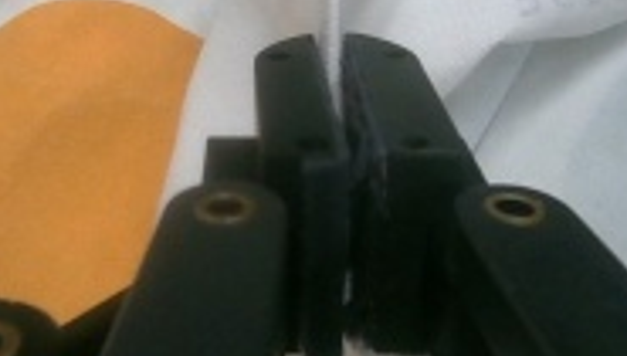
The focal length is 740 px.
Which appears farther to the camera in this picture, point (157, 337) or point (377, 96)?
point (377, 96)

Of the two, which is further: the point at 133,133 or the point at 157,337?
the point at 133,133

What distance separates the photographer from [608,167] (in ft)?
0.643

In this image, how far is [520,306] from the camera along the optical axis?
2.56 inches

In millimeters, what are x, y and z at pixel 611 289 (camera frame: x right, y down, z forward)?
(27, 10, 68)

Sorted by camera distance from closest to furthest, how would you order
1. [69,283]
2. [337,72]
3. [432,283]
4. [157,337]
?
[157,337], [432,283], [337,72], [69,283]

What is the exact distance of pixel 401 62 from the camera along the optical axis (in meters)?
0.109

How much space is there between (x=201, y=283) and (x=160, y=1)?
0.453ft

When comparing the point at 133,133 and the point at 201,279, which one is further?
the point at 133,133

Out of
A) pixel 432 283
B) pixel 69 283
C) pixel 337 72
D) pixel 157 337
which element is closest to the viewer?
pixel 157 337

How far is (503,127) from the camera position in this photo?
0.192 m

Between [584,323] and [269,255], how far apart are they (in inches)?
1.14

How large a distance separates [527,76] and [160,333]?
0.521 feet

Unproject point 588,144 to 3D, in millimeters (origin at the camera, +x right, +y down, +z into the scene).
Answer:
(72, -9, 197)

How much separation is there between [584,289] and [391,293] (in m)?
0.026

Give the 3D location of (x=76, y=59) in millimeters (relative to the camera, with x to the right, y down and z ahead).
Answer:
(-59, -30, 181)

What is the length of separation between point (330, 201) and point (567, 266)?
2.7 centimetres

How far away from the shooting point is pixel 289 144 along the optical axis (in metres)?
0.089

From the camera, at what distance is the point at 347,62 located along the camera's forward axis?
0.111 metres

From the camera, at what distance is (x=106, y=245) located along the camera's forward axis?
0.161 meters

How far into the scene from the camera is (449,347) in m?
0.085

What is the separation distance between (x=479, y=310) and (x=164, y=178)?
10.9 centimetres

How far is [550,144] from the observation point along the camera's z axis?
0.194m
